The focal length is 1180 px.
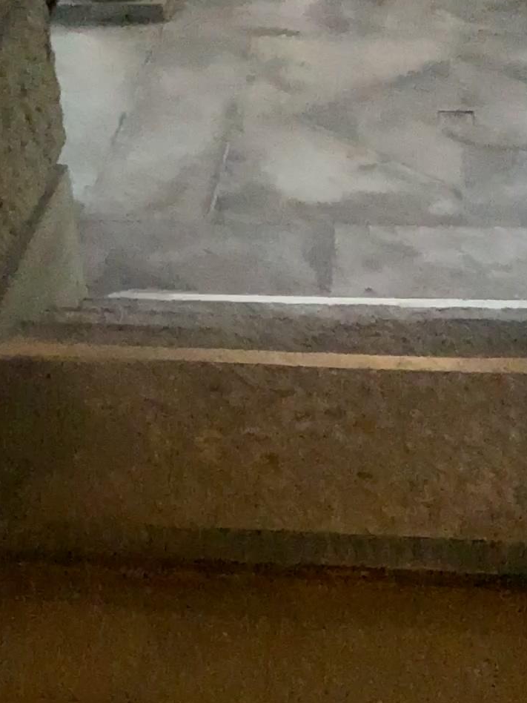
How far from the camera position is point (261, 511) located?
2050 mm

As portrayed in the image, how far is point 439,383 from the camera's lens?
7.86ft

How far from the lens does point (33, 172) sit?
3044 millimetres

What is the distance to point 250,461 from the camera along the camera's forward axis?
218cm

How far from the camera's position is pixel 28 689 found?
1.78 meters

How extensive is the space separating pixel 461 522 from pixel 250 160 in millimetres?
3211

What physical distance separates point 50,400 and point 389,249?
2.23 meters

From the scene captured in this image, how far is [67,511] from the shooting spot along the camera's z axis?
2060mm

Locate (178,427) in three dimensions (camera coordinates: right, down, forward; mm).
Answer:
(-165, 148, 2276)

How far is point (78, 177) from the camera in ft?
16.0

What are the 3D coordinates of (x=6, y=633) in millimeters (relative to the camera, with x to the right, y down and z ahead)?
(-418, 457, 1875)

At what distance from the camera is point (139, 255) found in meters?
4.35

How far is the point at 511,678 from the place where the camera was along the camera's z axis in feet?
5.86

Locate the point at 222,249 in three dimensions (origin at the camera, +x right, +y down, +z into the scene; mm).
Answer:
(-151, -374, 4374)
